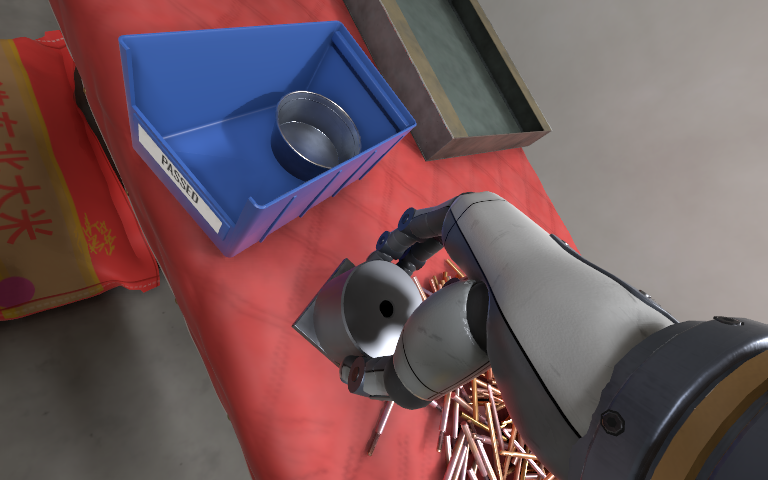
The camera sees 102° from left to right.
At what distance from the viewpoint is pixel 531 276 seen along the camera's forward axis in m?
0.083

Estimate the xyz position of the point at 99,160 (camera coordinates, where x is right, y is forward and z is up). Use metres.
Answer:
(-0.583, 0.644, 0.163)

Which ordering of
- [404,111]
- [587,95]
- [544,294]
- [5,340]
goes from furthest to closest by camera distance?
1. [587,95]
2. [5,340]
3. [404,111]
4. [544,294]

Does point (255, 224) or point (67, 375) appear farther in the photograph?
point (67, 375)

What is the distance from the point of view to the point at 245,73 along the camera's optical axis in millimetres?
327

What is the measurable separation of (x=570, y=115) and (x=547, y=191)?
0.895 ft

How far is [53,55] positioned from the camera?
656 millimetres

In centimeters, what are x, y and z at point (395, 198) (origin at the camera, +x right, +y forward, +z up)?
(1.8, 49.4, 6.5)

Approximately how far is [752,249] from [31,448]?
163.7 centimetres

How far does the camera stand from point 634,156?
3.271 ft

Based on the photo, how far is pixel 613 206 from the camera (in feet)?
3.512

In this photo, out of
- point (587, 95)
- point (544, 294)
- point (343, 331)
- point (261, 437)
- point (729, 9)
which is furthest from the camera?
point (587, 95)

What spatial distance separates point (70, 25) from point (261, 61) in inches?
9.06

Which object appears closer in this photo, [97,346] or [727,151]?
[97,346]

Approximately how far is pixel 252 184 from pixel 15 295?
0.488m

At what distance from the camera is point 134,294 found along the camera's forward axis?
625 mm

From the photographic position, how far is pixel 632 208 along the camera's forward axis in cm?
103.5

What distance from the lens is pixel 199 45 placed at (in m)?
0.260

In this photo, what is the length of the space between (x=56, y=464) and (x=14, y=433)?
3.04 inches

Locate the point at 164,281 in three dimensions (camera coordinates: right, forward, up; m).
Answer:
(-0.462, 0.662, -0.087)

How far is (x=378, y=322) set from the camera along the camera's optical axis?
0.174 m

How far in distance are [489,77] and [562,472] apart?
1006 mm

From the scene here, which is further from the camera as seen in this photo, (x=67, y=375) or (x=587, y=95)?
(x=587, y=95)
